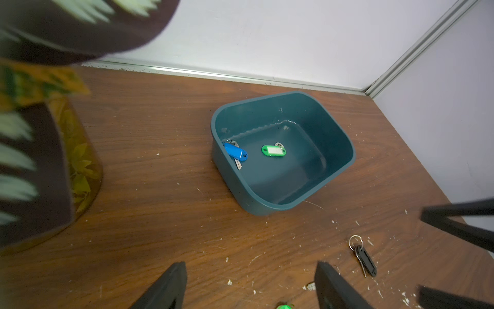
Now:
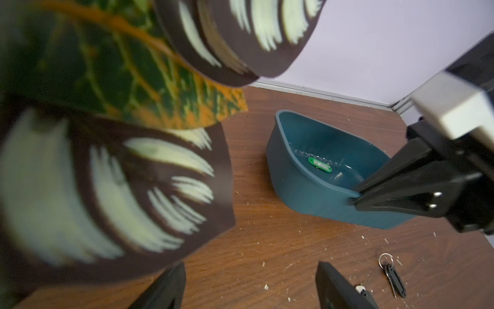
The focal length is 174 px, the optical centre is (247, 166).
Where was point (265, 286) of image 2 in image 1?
[229, 282]
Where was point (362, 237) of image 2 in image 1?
[332, 222]
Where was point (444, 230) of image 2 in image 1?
[416, 207]
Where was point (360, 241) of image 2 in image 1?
[330, 226]
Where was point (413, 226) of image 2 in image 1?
[384, 206]
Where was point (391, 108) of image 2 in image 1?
[364, 92]
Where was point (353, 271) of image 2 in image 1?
[323, 256]
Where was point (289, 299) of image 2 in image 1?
[255, 292]
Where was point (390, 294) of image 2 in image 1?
[361, 275]
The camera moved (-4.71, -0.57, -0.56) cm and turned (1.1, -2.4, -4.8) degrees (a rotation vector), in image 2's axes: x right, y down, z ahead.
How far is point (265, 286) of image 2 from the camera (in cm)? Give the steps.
In image 1: (229, 282)
Lens distortion: small, but non-square pixels can throw off triangulation
Estimated depth ≈ 21.4 cm
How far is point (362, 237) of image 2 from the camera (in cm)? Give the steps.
In image 1: (332, 222)
Lens distortion: small
Without the rotation = (332, 222) rotated by (-1.1, 2.4, 4.8) degrees = (337, 234)
Shift in x = 337 − 362 = -25 px
Pixels from centre = 337 − 247 = 90 px
Depth = (focal length × move right − pixels from centre × move ahead) ÷ shift = (174 × (-4.71) − 90 × (-0.56)) ÷ (-25) = (-819.54 − (-50.4)) ÷ (-25) = -769.14 ÷ (-25) = 30.8 cm
